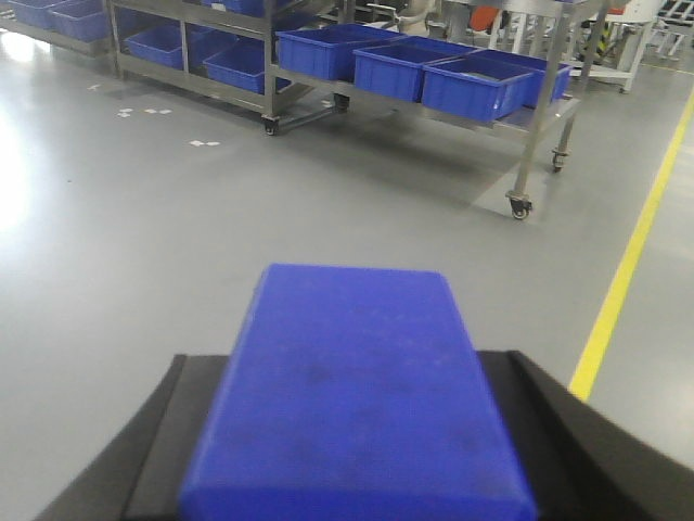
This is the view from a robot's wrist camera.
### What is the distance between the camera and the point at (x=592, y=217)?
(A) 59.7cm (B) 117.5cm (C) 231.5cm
(C)

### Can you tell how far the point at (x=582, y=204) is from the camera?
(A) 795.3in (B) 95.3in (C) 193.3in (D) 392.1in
(B)

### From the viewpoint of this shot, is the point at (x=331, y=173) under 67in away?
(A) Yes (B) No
(B)

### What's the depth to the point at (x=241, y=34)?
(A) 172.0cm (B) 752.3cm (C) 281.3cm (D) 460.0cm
(C)

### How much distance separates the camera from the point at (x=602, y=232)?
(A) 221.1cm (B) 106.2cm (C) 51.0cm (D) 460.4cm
(A)

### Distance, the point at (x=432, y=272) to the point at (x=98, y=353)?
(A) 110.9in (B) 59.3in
(B)

